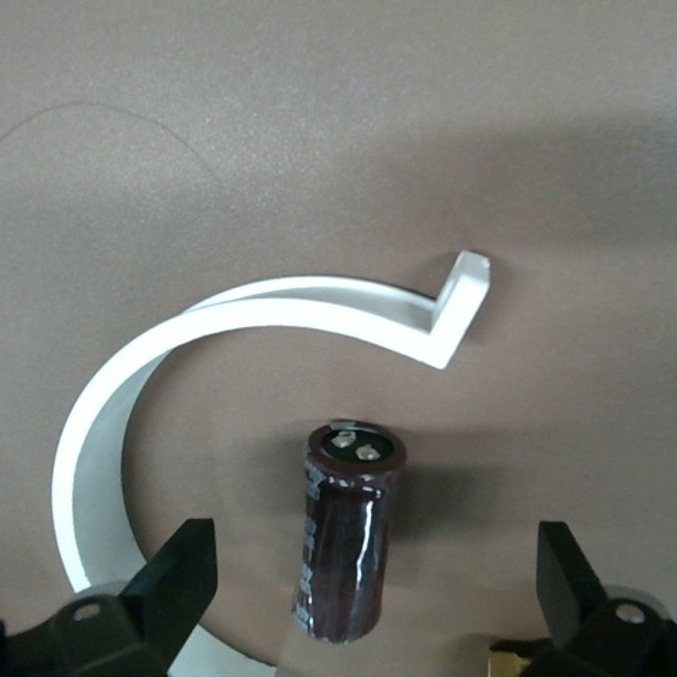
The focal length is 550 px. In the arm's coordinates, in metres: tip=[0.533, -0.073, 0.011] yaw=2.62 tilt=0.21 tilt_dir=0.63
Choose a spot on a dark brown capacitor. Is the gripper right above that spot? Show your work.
Dark brown capacitor: at (350, 532)
Going straight down, the gripper lands at: (376, 551)
Error right in the image ~ -0.005 m
Error up in the image ~ 0.013 m
Image right, in the arm's axes = (cos(yaw), sin(yaw)) = (cos(2.62), sin(2.62)) = (-0.867, 0.498)
Image up, in the arm's axes = (-sin(yaw), cos(yaw)) = (-0.498, -0.867)
Move = error right * image right + error up * image up = -0.005 * (-0.867, 0.498) + 0.013 * (-0.498, -0.867) = (-0.002, -0.014) m
Goal = tip + move = (0.533, -0.073) + (-0.002, -0.014) = (0.531, -0.087) m
Distance to move = sqrt((-0.002)**2 + (-0.014)**2) = 0.014 m
Lined up (within 0.02 m)? 0.014 < 0.02, so yes
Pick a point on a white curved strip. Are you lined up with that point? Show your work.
White curved strip: at (239, 313)
Going straight down, the gripper lands at: (376, 551)
Error right in the image ~ -0.031 m
Error up in the image ~ 0.076 m
Image right, in the arm's axes = (cos(yaw), sin(yaw)) = (cos(2.62), sin(2.62)) = (-0.867, 0.498)
Image up, in the arm's axes = (-sin(yaw), cos(yaw)) = (-0.498, -0.867)
Move = error right * image right + error up * image up = -0.031 * (-0.867, 0.498) + 0.076 * (-0.498, -0.867) = (-0.011, -0.081) m
Goal = tip + move = (0.533, -0.073) + (-0.011, -0.081) = (0.522, -0.154) m
Distance to move = sqrt((-0.011)**2 + (-0.081)**2) = 0.082 m
Lined up (within 0.02 m)? 0.082 >= 0.02, so no
